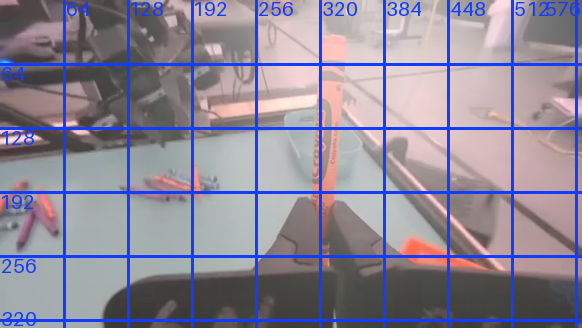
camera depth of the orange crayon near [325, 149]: 9.9 cm
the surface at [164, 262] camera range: 35.5 cm
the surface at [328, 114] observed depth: 9.8 cm
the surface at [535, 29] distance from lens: 439.2 cm
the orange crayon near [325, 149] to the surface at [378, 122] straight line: 274.0 cm
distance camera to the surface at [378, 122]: 270.0 cm
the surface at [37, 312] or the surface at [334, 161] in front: the surface at [334, 161]
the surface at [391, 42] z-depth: 488.4 cm
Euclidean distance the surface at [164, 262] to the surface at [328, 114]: 33.6 cm
